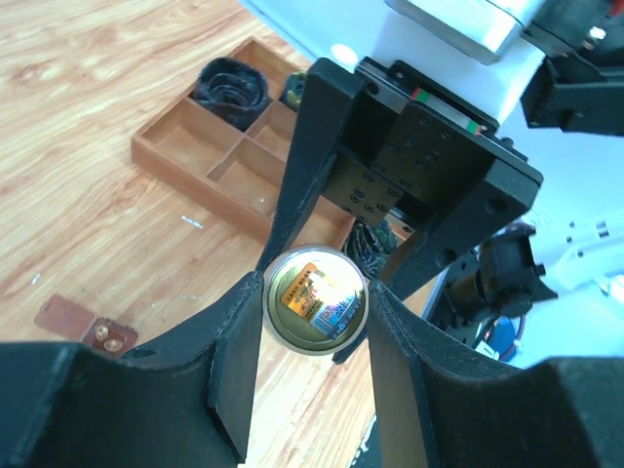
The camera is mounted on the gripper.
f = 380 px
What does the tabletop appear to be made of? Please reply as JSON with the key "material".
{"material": "wood"}
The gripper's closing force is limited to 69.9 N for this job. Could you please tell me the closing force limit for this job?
69.9 N
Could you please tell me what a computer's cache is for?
It keeps frequently used data close at hand so it can be accessed more quickly.
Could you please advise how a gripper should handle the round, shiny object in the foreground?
Gently, by its sides
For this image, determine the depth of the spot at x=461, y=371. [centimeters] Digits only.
6.2
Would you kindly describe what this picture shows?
A black robotic gripper is close to a round, shiny object, with another robot arm and a compartmented tray on a light wooden surface behind it.
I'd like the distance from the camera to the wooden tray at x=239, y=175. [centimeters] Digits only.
48.6
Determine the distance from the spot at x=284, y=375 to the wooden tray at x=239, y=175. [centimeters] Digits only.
24.9
